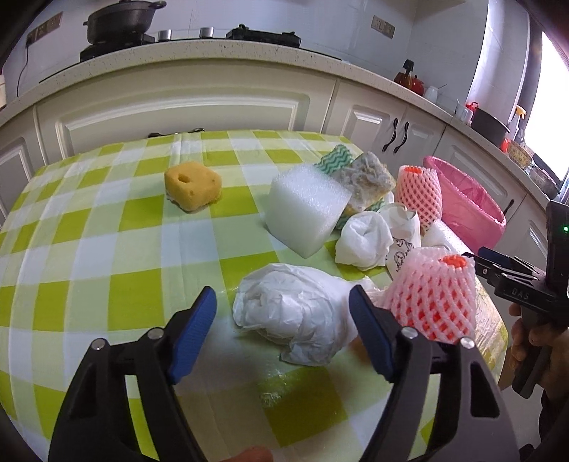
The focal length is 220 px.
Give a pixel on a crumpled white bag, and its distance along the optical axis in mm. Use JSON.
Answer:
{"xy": [294, 313], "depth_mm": 103}

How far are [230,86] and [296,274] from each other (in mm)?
432

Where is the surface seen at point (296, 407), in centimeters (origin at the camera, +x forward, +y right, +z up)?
(12.4, 0.9, -12.7)

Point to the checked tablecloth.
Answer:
[89,248]

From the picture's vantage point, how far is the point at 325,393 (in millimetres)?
134

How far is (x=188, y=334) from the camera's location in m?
0.079

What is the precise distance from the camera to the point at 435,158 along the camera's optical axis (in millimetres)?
409

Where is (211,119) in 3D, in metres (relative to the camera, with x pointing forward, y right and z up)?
(0.421, -0.159, 0.253)

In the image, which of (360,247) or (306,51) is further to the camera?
(306,51)

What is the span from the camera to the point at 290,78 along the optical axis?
402 mm

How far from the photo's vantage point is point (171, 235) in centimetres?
21.0

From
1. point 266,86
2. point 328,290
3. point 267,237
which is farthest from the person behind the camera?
point 266,86

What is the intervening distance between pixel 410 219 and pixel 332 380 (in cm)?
16.8

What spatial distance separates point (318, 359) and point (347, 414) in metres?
0.062

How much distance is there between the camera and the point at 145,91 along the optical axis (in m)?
0.306

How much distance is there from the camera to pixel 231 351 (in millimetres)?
147

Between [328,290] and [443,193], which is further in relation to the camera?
[443,193]

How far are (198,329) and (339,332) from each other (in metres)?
0.082

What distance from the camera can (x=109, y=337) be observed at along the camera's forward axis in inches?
4.87
